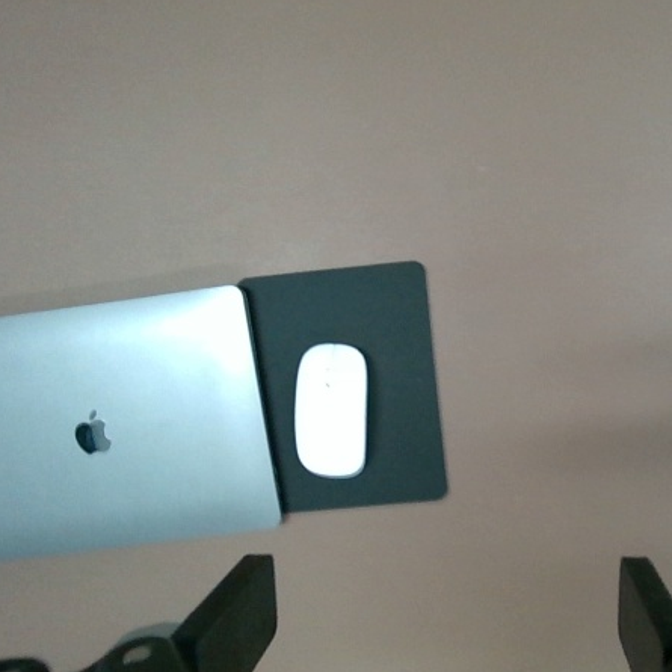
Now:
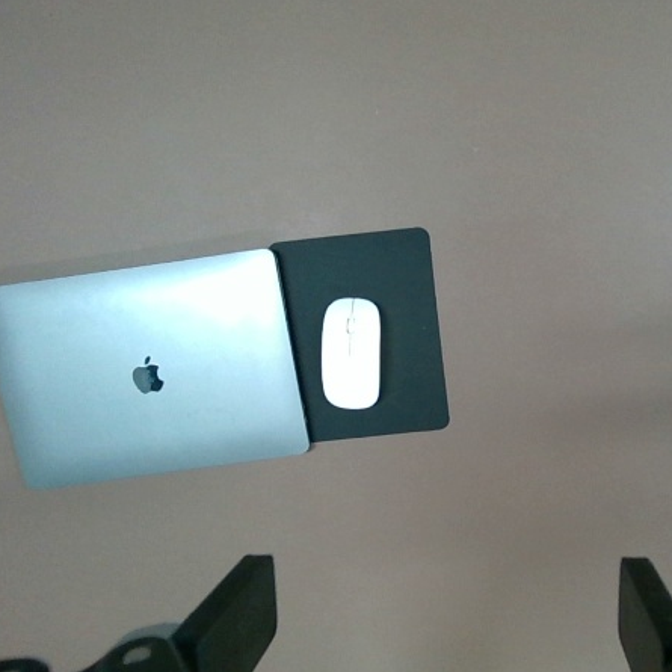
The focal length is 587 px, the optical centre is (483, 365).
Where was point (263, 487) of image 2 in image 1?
[227, 565]
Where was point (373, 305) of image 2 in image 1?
[358, 352]
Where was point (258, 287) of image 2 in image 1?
[224, 330]
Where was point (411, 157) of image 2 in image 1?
[405, 178]
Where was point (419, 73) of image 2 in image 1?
[415, 80]
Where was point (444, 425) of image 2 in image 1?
[442, 494]
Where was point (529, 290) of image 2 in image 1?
[544, 335]
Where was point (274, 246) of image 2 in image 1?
[243, 283]
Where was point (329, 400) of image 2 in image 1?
[305, 465]
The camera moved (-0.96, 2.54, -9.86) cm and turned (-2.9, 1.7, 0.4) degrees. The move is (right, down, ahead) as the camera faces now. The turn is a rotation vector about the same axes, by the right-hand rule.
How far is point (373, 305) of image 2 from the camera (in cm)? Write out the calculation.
Match in image 1: (358, 352)
Lens distortion: small
With the camera's turn undone = (358, 352) rotated by (2.9, -1.7, -0.4) degrees = (339, 323)
Shift in x = 339 - 373 = -34 px
Pixels from centre = 339 - 483 = -144 px
Depth = (focal length * move right - pixels from centre * move ahead) / shift = (587 * (-0.96) - (-144) * (-9.86)) / (-34) = (-563.52 - 1419.84) / (-34) = -1983.36 / (-34) = 58.3 cm
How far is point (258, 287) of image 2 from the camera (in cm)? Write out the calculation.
Match in image 1: (224, 330)
Lens distortion: small
With the camera's turn undone = (224, 330) rotated by (2.9, -1.7, -0.4) degrees = (201, 301)
Shift in x = 201 - 258 = -57 px
Pixels from centre = 201 - 483 = -282 px
Depth = (focal length * move right - pixels from centre * move ahead) / shift = (587 * (-0.96) - (-282) * (-9.86)) / (-57) = (-563.52 - 2780.52) / (-57) = -3344.04 / (-57) = 58.7 cm
